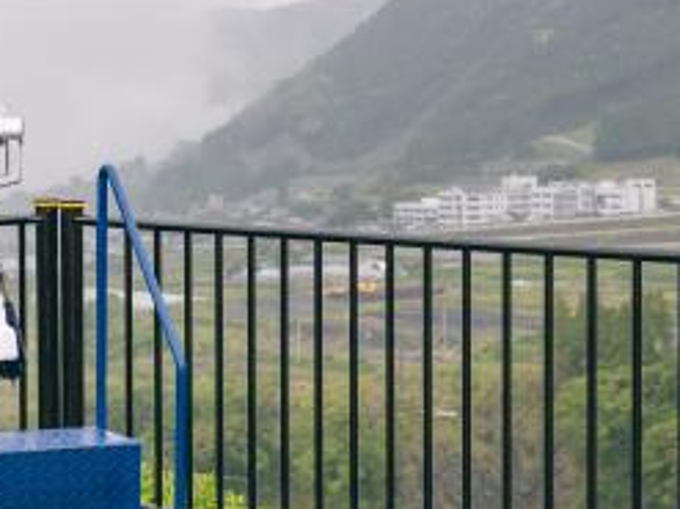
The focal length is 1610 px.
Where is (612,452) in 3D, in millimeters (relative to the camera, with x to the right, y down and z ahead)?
(10649, 7755, 62673)

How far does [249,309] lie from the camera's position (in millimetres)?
5415

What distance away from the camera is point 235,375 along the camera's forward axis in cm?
5366

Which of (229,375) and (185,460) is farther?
(229,375)

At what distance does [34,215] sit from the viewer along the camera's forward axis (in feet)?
18.8

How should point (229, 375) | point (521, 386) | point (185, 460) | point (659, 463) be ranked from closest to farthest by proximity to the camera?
point (185, 460), point (229, 375), point (659, 463), point (521, 386)

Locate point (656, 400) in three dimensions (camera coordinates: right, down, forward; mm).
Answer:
(12452, 5760, 62878)

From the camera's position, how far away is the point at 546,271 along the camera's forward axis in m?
4.50

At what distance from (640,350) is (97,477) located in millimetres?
1536

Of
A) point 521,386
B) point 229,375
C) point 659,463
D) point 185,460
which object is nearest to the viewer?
point 185,460

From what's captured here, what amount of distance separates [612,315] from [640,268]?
6347 centimetres

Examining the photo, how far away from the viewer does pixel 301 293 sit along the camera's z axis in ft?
234

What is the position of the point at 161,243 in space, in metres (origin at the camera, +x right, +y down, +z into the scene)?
(-0.64, -0.04, 5.85)

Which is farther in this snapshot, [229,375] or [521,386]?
[521,386]

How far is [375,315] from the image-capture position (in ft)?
256

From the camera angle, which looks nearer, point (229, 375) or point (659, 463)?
point (229, 375)

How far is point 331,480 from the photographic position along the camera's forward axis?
55.8 metres

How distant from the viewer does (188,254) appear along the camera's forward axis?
539cm

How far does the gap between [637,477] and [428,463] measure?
0.82 metres

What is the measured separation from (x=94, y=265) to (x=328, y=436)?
5014 cm

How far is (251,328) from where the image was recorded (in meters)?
5.23

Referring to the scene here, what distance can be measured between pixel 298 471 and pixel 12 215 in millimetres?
45255

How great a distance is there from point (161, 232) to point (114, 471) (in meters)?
1.47
